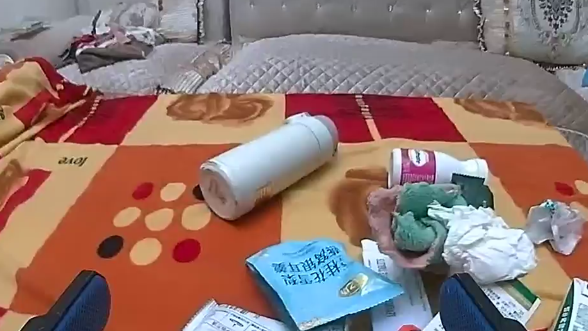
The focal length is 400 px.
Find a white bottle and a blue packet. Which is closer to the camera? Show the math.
White bottle: pixel (242, 177), depth ≈ 37.0 cm
Blue packet: pixel (310, 281), depth ≈ 27.9 cm
Depths: 27.9 < 37.0
Closer to the camera: blue packet
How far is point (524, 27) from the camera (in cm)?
127.7
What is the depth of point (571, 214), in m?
0.307
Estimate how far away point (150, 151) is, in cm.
54.4
